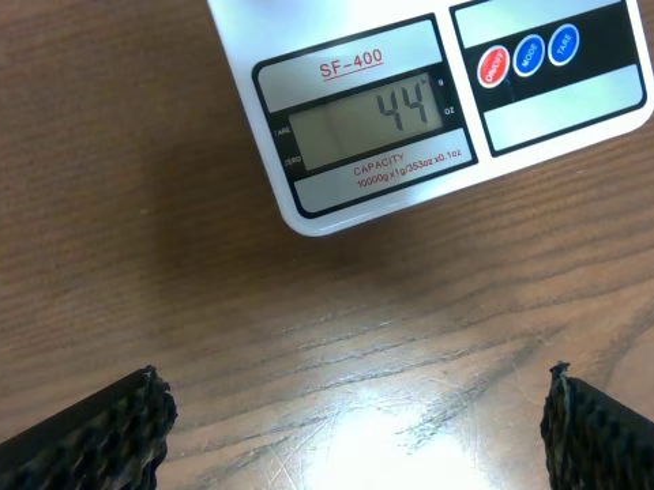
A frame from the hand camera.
[request] Please tell me the depth of pixel x=621, y=91 as seen from the camera. Roughly is fine.
[reply] about 0.16 metres
[request] If you measured from the camera, would pixel x=597, y=460 or pixel x=198, y=380 be closer?
[reply] pixel x=597, y=460
[request] Could you estimate how far pixel x=81, y=120 is from the camera? Roughly is fine.
[reply] about 0.17 metres
[request] Please tell me the depth of pixel x=18, y=123 as seen from the camera. Roughly is fine.
[reply] about 0.17 metres
